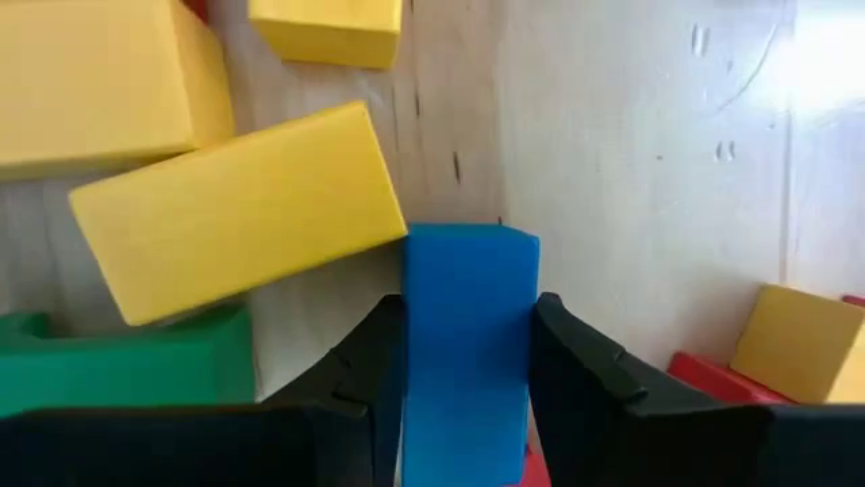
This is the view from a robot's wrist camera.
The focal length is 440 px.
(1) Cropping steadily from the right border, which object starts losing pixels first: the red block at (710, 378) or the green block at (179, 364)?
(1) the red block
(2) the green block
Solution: 1
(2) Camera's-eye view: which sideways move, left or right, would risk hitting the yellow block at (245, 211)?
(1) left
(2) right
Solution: 1
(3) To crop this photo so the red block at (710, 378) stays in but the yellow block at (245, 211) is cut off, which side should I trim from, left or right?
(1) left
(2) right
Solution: 1
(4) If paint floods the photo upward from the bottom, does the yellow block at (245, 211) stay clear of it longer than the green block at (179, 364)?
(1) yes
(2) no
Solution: 1
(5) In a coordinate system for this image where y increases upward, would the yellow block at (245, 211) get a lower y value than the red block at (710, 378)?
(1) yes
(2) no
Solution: 2
